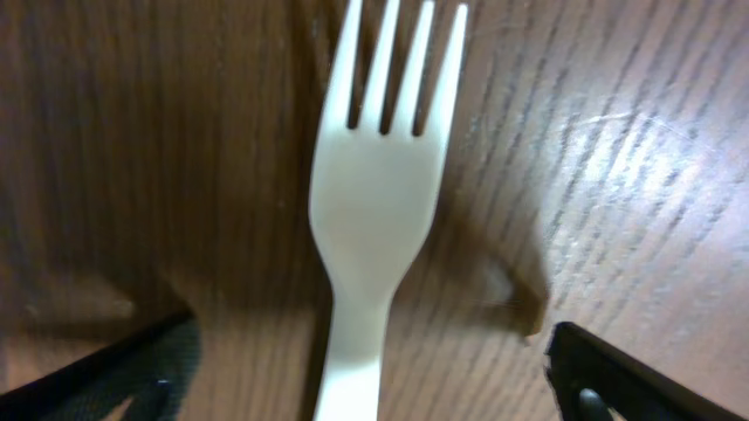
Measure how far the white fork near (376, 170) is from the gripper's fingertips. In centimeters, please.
Roughly 4.6 cm.

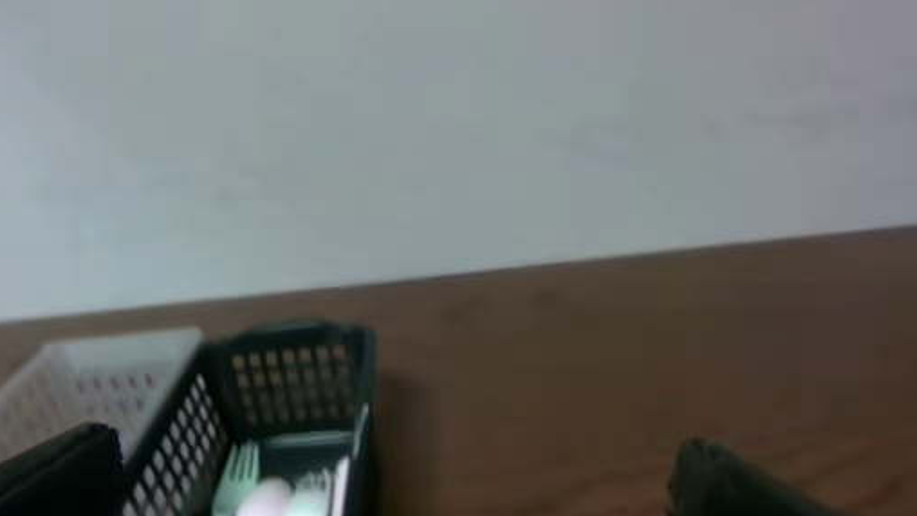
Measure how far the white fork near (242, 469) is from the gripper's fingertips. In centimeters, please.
Roughly 33.0 cm.

